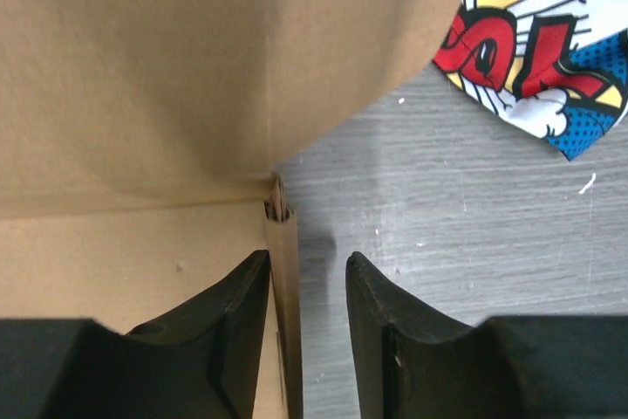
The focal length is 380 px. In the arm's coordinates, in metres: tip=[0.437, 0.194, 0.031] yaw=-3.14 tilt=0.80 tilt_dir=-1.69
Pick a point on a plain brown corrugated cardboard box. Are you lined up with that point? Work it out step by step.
Plain brown corrugated cardboard box: pixel (92, 141)
Going straight down, the gripper lands at: (301, 252)
Gap right in the image ≈ -0.078 m
Gap up in the image ≈ 0.045 m
Image right, in the arm's axes = (cos(yaw), sin(yaw)) = (cos(-3.14), sin(-3.14)) = (-1.000, -0.002)
Image up, in the arm's axes = (-sin(yaw), cos(yaw)) = (0.002, -1.000)
Move = gap right × image right + gap up × image up = -0.078 × (-1.000, -0.002) + 0.045 × (0.002, -1.000) = (0.078, -0.045) m
New position = tip + move = (0.437, 0.194) + (0.078, -0.045) = (0.515, 0.149) m
Length of the move = √(0.078² + (-0.045)²) = 0.090 m
Lined up (within 0.02 m)? 0.090 ≥ 0.02, so no
